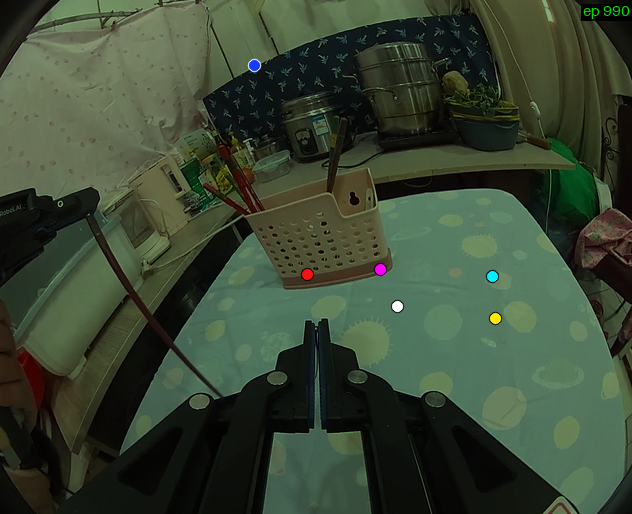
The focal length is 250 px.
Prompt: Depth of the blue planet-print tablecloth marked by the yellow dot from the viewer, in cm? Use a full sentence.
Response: In this image, the depth of the blue planet-print tablecloth marked by the yellow dot is roughly 23.0 cm.

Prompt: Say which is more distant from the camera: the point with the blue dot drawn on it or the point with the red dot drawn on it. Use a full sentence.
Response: Ranking the point with the blue dot drawn on it and the point with the red dot drawn on it by depth, the farther comes out as the point with the blue dot drawn on it.

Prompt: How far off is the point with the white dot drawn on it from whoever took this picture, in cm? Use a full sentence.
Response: The point with the white dot drawn on it lies at roughly 30.7 cm from the camera.

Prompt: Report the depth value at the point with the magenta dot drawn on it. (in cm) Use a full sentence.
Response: Looking through the camera, the point with the magenta dot drawn on it is about 36.9 cm away.

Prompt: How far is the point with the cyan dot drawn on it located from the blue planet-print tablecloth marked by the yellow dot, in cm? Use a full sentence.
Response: The point with the cyan dot drawn on it and the blue planet-print tablecloth marked by the yellow dot are 7.3 cm apart.

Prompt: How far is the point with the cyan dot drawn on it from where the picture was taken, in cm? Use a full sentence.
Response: The point with the cyan dot drawn on it has a depth from the camera of 27.8 cm.

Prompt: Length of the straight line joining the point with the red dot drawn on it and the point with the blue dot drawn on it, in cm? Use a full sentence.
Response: The segment joining the point with the red dot drawn on it and the point with the blue dot drawn on it has a length of 125.1 cm.

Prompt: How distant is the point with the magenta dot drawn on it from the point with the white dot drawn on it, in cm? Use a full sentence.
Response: Straight-line distance, the point with the white dot drawn on it to the point with the magenta dot drawn on it: 7.7 cm.

